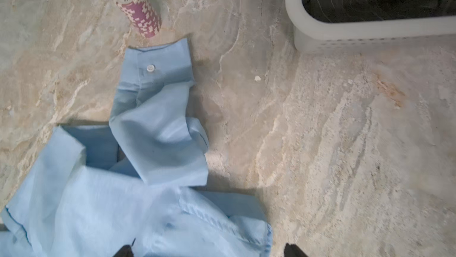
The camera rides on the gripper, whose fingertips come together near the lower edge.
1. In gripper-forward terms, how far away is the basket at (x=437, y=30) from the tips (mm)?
121 millimeters.
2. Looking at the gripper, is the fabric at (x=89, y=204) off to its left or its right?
Left.
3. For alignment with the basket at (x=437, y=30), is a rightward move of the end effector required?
Yes.
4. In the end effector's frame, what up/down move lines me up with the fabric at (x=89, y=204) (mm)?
Down 67 millimeters.
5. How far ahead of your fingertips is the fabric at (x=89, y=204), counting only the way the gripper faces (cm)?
10.5 centimeters.
